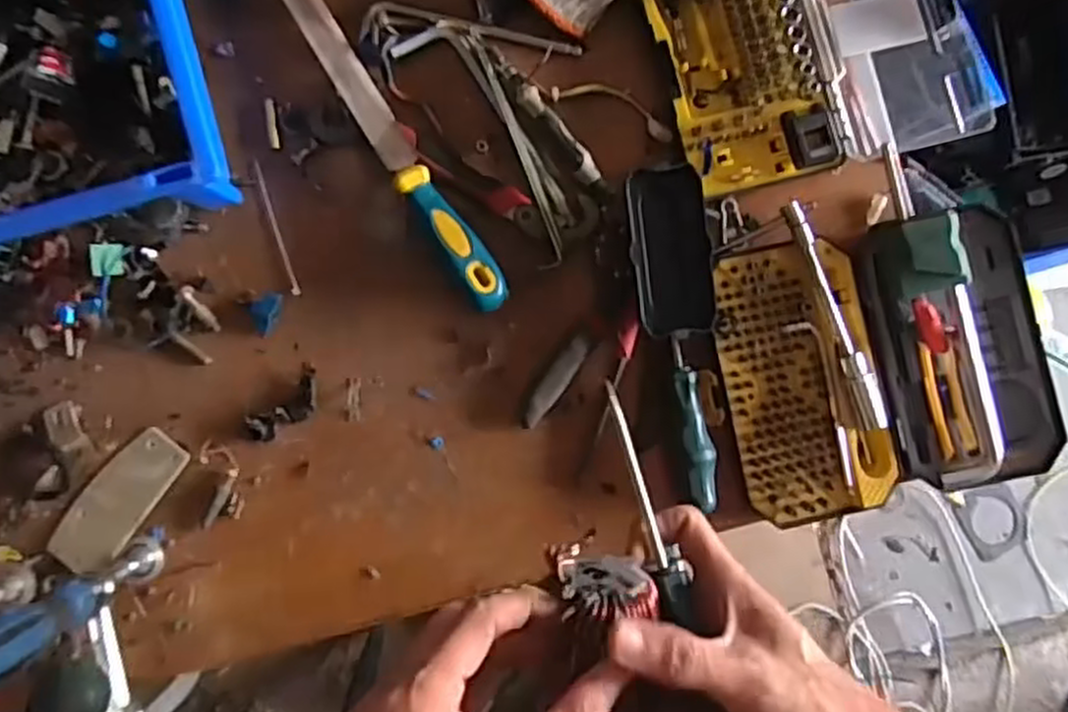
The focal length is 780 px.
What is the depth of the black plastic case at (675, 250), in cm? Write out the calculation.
Endpoints: (661, 167), (683, 333)
Actual size ≈ 11.2 cm
Size in the image = sqrt((683 - 661)^2 + (333 - 167)^2) = 167 px
Depth = focal length * actual size / size in the image = 780 * 11.2 / 167 = 52.3 cm
